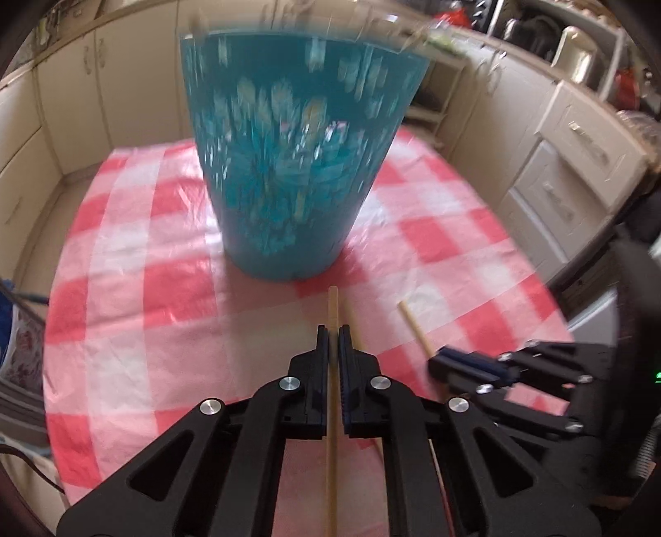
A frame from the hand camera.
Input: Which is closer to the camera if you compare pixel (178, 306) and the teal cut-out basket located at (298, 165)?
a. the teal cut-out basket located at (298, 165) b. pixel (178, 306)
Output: a. the teal cut-out basket located at (298, 165)
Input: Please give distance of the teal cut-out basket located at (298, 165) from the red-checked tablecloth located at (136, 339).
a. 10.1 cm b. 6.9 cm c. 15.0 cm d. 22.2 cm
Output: c. 15.0 cm
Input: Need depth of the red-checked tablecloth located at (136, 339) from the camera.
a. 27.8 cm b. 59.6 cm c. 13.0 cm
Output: c. 13.0 cm
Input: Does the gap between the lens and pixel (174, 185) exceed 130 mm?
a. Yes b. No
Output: a. Yes
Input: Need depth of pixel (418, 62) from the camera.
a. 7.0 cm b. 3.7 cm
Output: a. 7.0 cm
